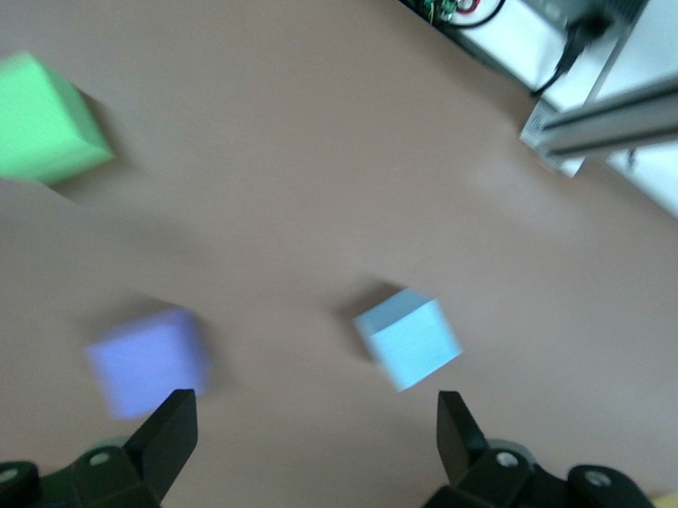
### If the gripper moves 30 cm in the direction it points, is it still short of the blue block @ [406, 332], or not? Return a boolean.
False

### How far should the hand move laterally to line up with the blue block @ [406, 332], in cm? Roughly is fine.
Right by 7 cm

